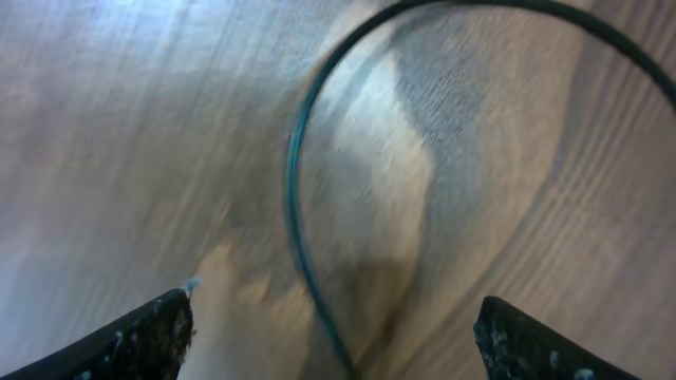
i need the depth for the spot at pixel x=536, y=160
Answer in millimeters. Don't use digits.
one hundred thirty-six millimetres
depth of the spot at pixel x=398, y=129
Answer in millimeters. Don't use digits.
one hundred twenty-four millimetres
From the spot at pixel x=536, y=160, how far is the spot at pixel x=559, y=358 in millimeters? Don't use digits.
ninety-two millimetres
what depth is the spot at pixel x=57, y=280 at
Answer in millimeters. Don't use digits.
one hundred nineteen millimetres
